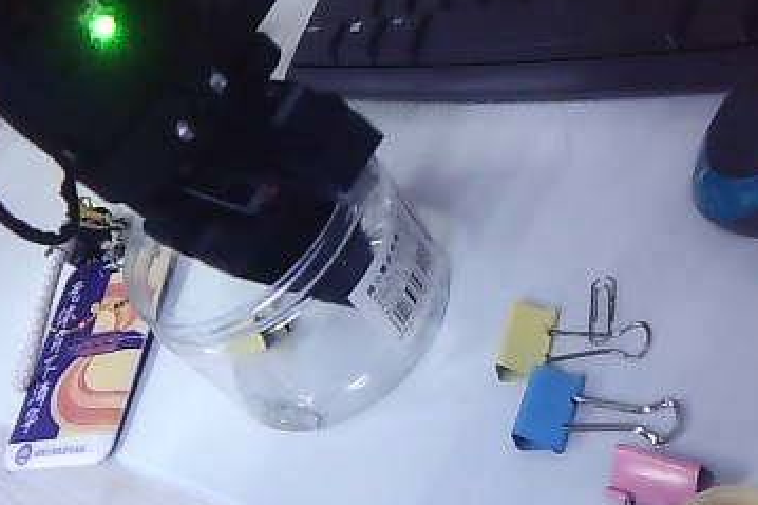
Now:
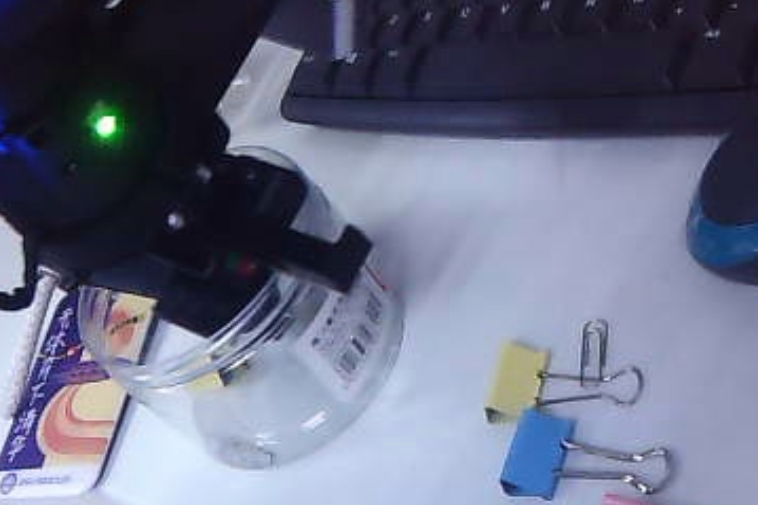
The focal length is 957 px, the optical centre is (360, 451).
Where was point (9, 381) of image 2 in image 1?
[21, 354]
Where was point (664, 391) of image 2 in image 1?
[673, 345]
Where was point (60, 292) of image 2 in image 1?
[69, 267]
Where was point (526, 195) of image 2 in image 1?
[532, 157]
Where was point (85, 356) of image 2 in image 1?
[97, 327]
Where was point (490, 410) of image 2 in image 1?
[501, 368]
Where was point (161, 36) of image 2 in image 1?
moved
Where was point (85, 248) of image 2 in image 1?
moved
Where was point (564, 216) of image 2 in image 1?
[571, 177]
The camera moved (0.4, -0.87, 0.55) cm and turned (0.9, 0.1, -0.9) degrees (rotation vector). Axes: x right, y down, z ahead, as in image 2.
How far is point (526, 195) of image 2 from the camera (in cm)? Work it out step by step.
Same point in image 1: (532, 157)
Lens distortion: small
With the camera's turn undone = (532, 157) rotated by (-0.9, -0.1, 0.9) degrees = (534, 176)
Parallax in y = 176 - 195 = -19 px
Pixels from centre = 176 - 451 = -275 px
Depth = (focal length * move down - pixels from centre * move ahead) / parallax = (957 * (-0.87) - (-275) * 0.55) / (-19) = (-832.59 - (-151.25)) / (-19) = -681.34 / (-19) = 35.9 cm
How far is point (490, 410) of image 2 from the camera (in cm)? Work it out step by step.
Same point in image 1: (501, 368)
Lens distortion: small
With the camera's turn undone = (501, 368) rotated by (-0.9, -0.1, 0.9) degrees = (500, 385)
Parallax in y = 385 - 410 = -25 px
Pixels from centre = 385 - 451 = -66 px
Depth = (focal length * move down - pixels from centre * move ahead) / parallax = (957 * (-0.87) - (-66) * 0.55) / (-25) = (-832.59 - (-36.3)) / (-25) = -796.29 / (-25) = 31.9 cm
